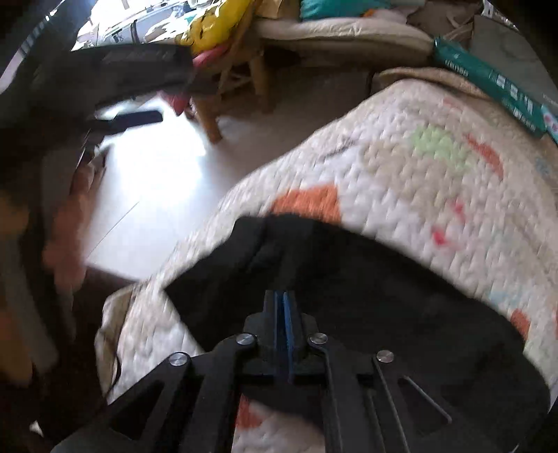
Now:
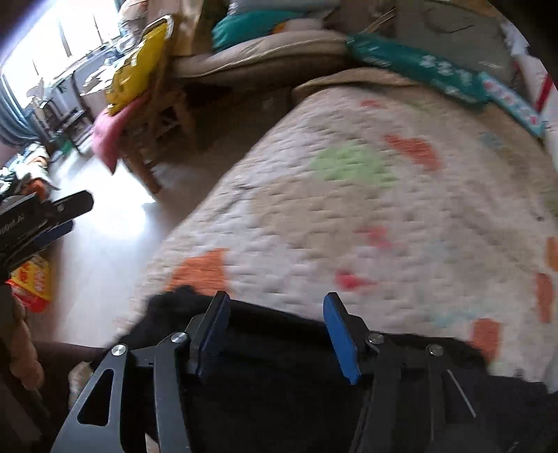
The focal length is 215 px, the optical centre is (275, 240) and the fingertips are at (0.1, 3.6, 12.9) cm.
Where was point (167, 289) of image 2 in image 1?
[268, 213]
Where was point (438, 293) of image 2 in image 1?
[496, 273]
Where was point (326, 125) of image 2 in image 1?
[417, 110]
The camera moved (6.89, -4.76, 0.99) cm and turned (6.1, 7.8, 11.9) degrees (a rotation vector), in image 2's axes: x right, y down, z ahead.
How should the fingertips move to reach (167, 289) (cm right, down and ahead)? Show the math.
In image 1: (268, 213)
Lens distortion: too large to triangulate
Depth by eye ≈ 19.3 cm
Right of the camera ≈ -10.9 cm
Down from the camera ≈ 4.9 cm
Offset = (right, down, depth) - fingertips = (-10.9, 4.9, 19.3) - (0.1, 3.6, 12.9) = (-11.0, 1.3, 6.4) cm
Would the fingertips close on that exact spot? no
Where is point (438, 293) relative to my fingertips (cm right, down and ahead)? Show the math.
In image 1: (496, 273)
Lens distortion: too large to triangulate
Depth by eye ≈ 15.9 cm
Right of the camera ≈ 15.8 cm
Down from the camera ≈ 5.1 cm
Offset = (right, down, depth) - fingertips = (15.8, 5.1, 15.9) - (0.1, 3.6, 12.9) = (15.7, 1.5, 3.0) cm
Would the fingertips close on that exact spot? no
